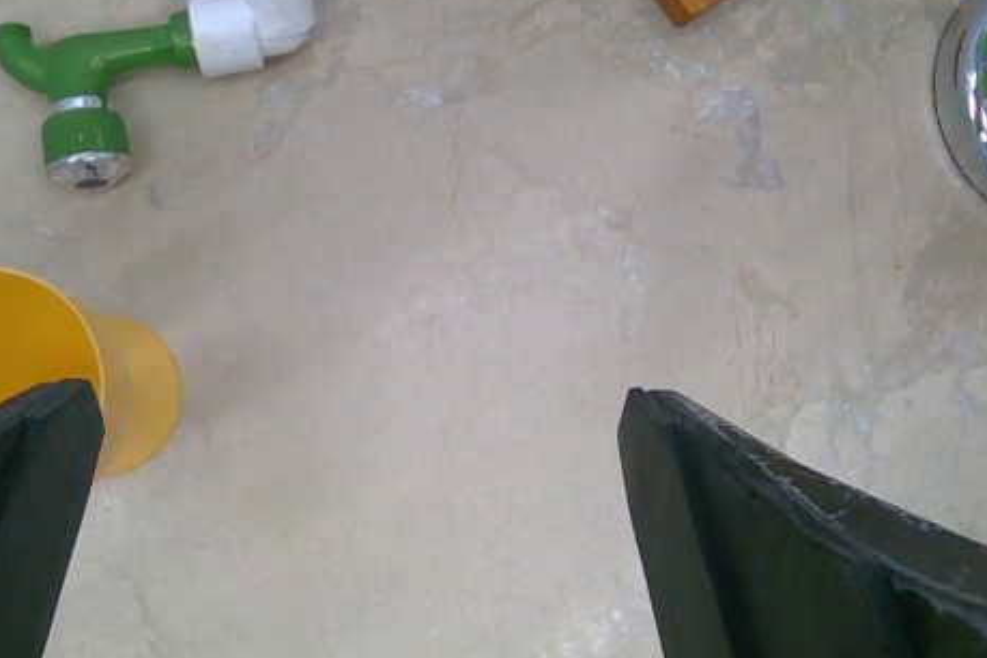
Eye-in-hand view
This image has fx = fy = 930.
Say someone nudges the green fitting straight away from the middle of the picture. Would it slide left or right?
Answer:
left
Which sideways error, right or left from the camera's view, does the gripper have when the green fitting is the reference?
Answer:
right
